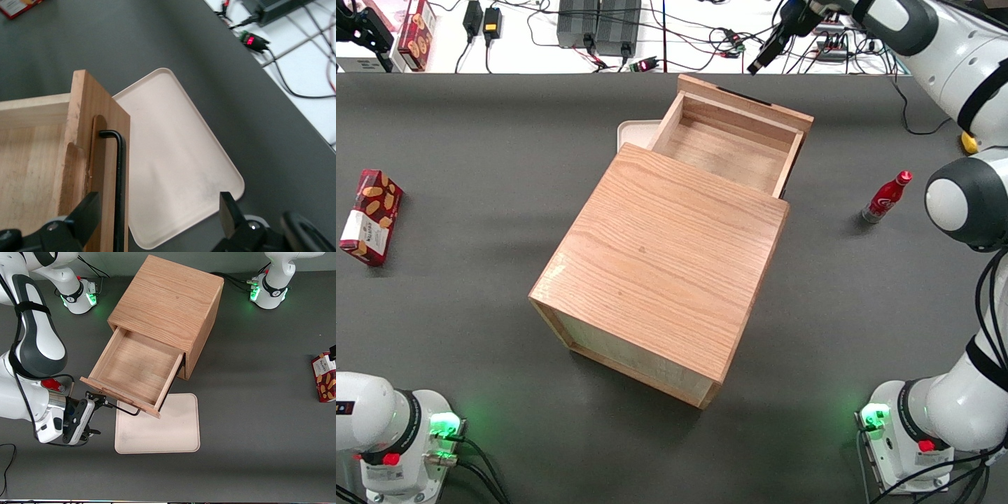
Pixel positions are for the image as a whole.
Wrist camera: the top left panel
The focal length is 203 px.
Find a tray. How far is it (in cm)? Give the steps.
Location: (178, 173)
Endpoints: (119, 92), (197, 223)
Span in the image = sqrt((197 - 119)**2 + (223 - 92)**2) = 152 px
Actual span ~ 38.8 cm
Depth = focal length * actual span / span in the image = 203 * 38.8 / 152 = 51.8 cm
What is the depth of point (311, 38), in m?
0.551
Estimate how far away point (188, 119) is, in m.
0.509
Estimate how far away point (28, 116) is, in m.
0.287
